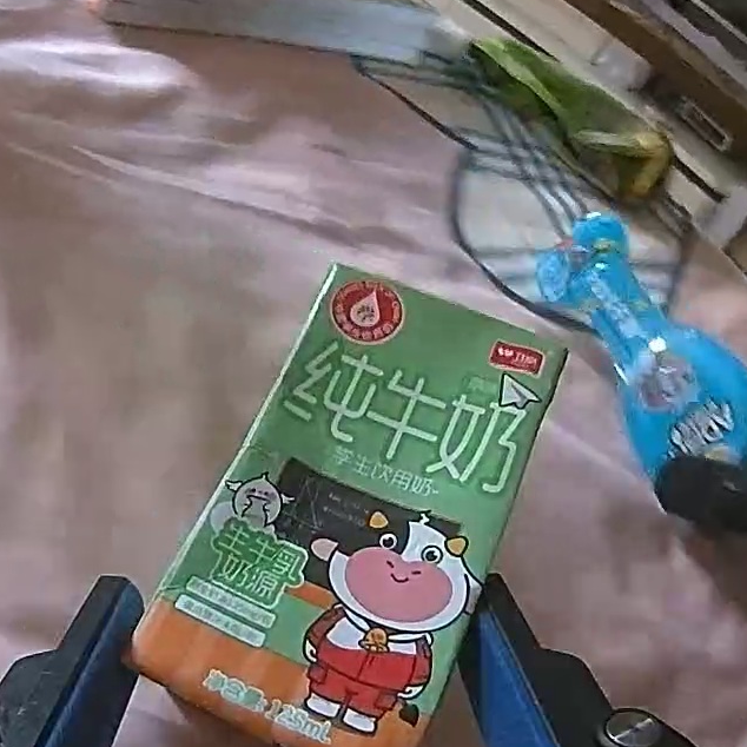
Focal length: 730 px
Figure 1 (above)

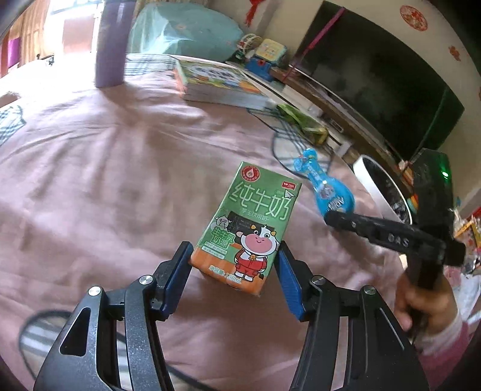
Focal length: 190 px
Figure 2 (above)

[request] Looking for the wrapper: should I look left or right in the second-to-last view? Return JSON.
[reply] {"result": "right"}
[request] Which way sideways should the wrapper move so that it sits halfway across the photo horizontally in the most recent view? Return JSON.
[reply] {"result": "left"}
